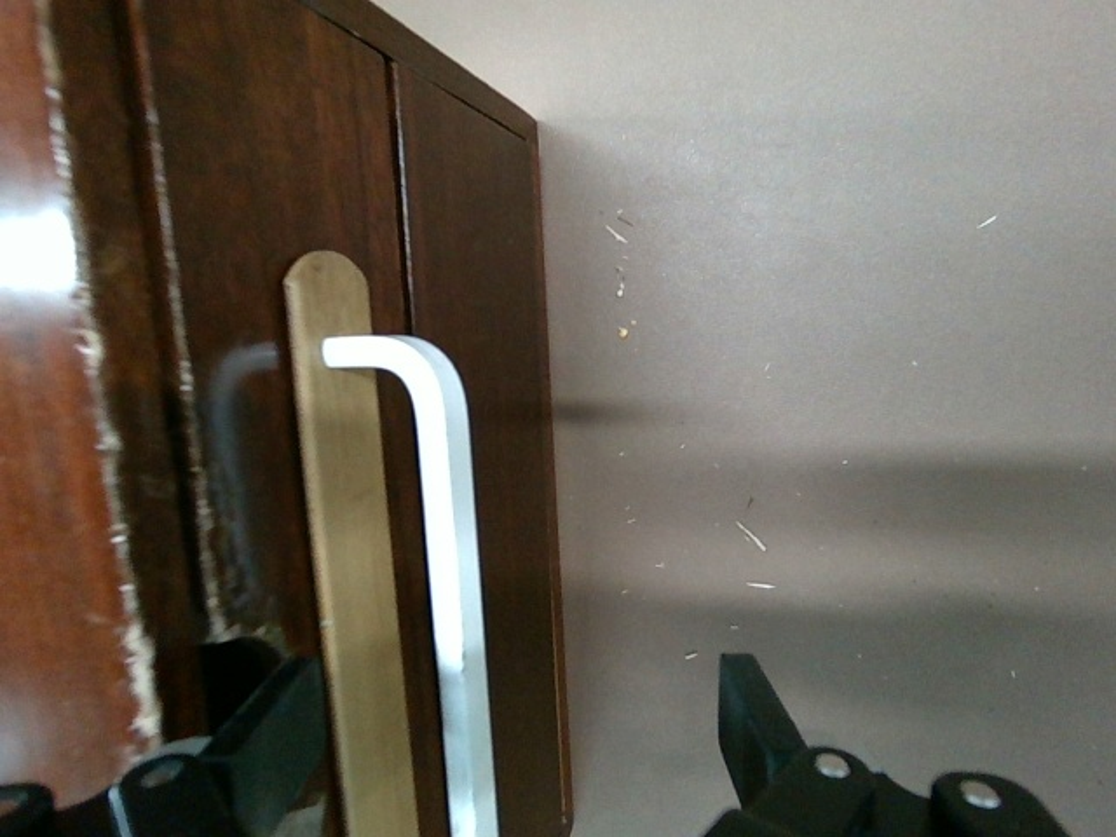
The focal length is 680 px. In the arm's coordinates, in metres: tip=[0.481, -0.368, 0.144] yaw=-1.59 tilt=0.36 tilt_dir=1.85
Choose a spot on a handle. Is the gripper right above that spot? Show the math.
Handle: pixel (431, 382)
Going straight down, the gripper lands at: (655, 503)
Gap right in the picture ≈ -0.018 m
Gap up in the picture ≈ 0.073 m
Picture right, in the arm's axes = (cos(yaw), sin(yaw)) = (cos(-1.59), sin(-1.59)) = (-0.019, -1.000)
Picture up, in the arm's axes = (-sin(yaw), cos(yaw)) = (1.000, -0.019)
Move = gap right × picture right + gap up × picture up = -0.018 × (-0.019, -1.000) + 0.073 × (1.000, -0.019) = (0.073, 0.017) m
Target = tip + move = (0.481, -0.368) + (0.073, 0.017) = (0.554, -0.351) m
Length of the move = √(0.073² + 0.017²) = 0.075 m
Lined up (within 0.02 m)? 0.075 ≥ 0.02, so no
